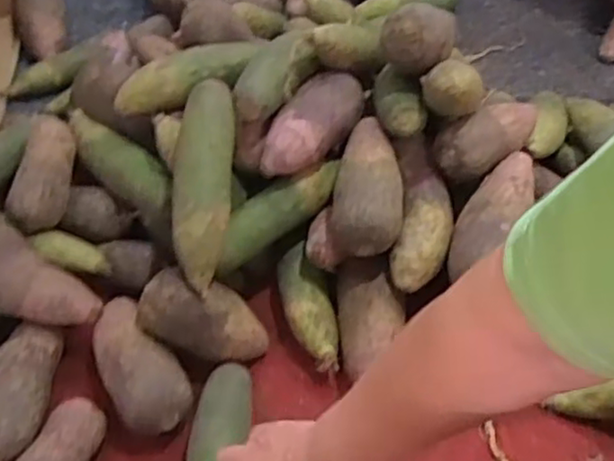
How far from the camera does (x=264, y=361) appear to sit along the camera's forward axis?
71.6 centimetres

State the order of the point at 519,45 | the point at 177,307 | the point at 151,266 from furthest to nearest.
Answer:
the point at 519,45 > the point at 151,266 > the point at 177,307

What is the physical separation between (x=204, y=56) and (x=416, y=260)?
1.123 ft

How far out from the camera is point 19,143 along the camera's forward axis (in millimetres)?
814

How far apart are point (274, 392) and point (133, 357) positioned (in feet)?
0.479

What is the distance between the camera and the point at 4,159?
2.623 feet

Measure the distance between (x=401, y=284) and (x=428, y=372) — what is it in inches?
13.29

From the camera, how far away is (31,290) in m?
0.680

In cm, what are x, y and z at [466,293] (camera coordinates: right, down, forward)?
(8.1, 3.1, 34.1)

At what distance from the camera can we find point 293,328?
2.358 feet

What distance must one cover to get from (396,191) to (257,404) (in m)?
0.260

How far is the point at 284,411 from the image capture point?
0.701 meters

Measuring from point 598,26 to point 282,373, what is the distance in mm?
811

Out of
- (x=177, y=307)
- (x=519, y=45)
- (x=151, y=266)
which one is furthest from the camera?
(x=519, y=45)

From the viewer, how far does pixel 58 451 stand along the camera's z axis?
2.019 ft

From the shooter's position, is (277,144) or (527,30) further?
(527,30)

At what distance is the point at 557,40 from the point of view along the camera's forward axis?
109.8cm

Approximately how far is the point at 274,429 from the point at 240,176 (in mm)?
322

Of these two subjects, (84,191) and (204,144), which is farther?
(84,191)

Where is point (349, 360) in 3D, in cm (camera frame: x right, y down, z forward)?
(4.4, 13.1, 69.5)

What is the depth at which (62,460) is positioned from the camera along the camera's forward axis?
613 mm

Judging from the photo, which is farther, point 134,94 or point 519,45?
point 519,45

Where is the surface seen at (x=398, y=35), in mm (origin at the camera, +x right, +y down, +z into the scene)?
(94, -201, 687)
